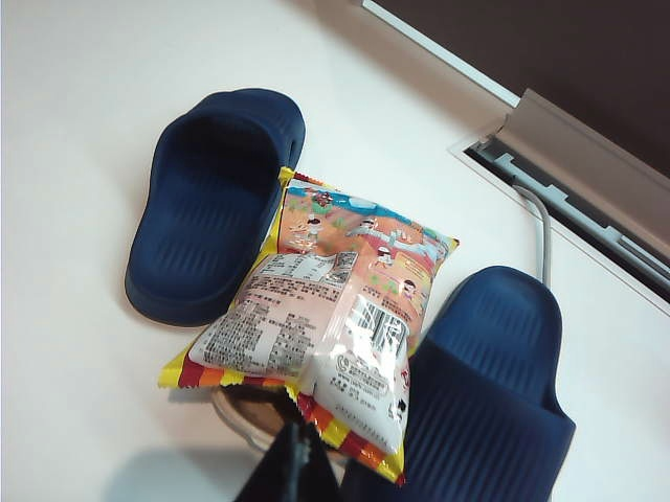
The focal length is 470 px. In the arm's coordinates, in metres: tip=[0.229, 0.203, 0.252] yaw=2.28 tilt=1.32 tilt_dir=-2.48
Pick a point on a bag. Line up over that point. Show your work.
Bag: pixel (325, 323)
Going straight down, the gripper lands: below the image
Error right in the image: about 0.017 m
Error up in the image: about 0.108 m
Image right, in the arm's axes = (cos(yaw), sin(yaw)) = (cos(2.28), sin(2.28)) = (-0.651, 0.759)
Image up, in the arm's axes = (-sin(yaw), cos(yaw)) = (-0.759, -0.651)
Move = error right * image right + error up * image up = 0.017 * (-0.651, 0.759) + 0.108 * (-0.759, -0.651) = (-0.093, -0.057) m
New position = tip + move = (0.229, 0.203) + (-0.093, -0.057) = (0.136, 0.146) m
Distance to move = sqrt((-0.093)^2 + (-0.057)^2) = 0.109 m
Lined up before the move (within 0.02 m)? 0.109 >= 0.02, so no
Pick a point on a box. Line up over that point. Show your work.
Box: pixel (236, 414)
Going straight down, the gripper lands: below the image
Error right in the image: about -0.024 m
Error up in the image: about 0.078 m
Image right, in the arm's axes = (cos(yaw), sin(yaw)) = (cos(2.28), sin(2.28)) = (-0.651, 0.759)
Image up, in the arm's axes = (-sin(yaw), cos(yaw)) = (-0.759, -0.651)
Move = error right * image right + error up * image up = -0.024 * (-0.651, 0.759) + 0.078 * (-0.759, -0.651) = (-0.044, -0.069) m
New position = tip + move = (0.229, 0.203) + (-0.044, -0.069) = (0.185, 0.134) m
Distance to move = sqrt((-0.044)^2 + (-0.069)^2) = 0.082 m
Lined up before the move (within 0.02 m)? 0.082 >= 0.02, so no
